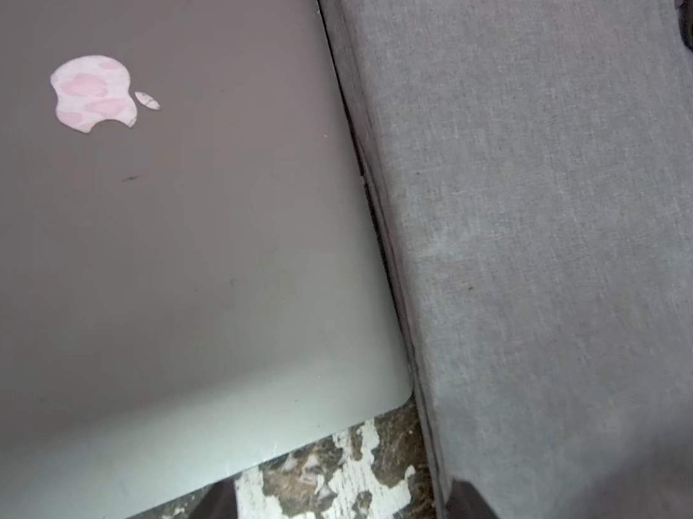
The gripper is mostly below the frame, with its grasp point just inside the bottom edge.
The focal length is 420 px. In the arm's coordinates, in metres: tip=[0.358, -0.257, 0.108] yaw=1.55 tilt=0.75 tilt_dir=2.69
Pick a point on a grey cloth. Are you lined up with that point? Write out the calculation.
Grey cloth: pixel (617, 372)
Where the gripper would land, going straight down: (266, 436)
Gap right in the image ~ 0.156 m
Gap up in the image ~ 0.022 m
Image right, in the arm's axes = (cos(yaw), sin(yaw)) = (cos(1.55), sin(1.55)) = (0.021, 1.000)
Image up, in the arm's axes = (-sin(yaw), cos(yaw)) = (-1.000, 0.021)
Move = gap right * image right + gap up * image up = 0.156 * (0.021, 1.000) + 0.022 * (-1.000, 0.021) = (-0.019, 0.156) m
Goal = tip + move = (0.358, -0.257) + (-0.019, 0.156) = (0.339, -0.101) m
Distance to move = sqrt((-0.019)**2 + 0.156**2) = 0.157 m
Lined up (within 0.02 m)? 0.157 >= 0.02, so no
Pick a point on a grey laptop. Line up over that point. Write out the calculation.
Grey laptop: pixel (58, 320)
Where the gripper would land, going straight down: (266, 436)
Gap right in the image ~ -0.078 m
Gap up in the image ~ 0.042 m
Image right, in the arm's axes = (cos(yaw), sin(yaw)) = (cos(1.55), sin(1.55)) = (0.021, 1.000)
Image up, in the arm's axes = (-sin(yaw), cos(yaw)) = (-1.000, 0.021)
Move = gap right * image right + gap up * image up = -0.078 * (0.021, 1.000) + 0.042 * (-1.000, 0.021) = (-0.044, -0.077) m
Goal = tip + move = (0.358, -0.257) + (-0.044, -0.077) = (0.314, -0.334) m
Distance to move = sqrt((-0.044)**2 + (-0.077)**2) = 0.089 m
Lined up to begin with (within 0.02 m)? 0.089 >= 0.02, so no
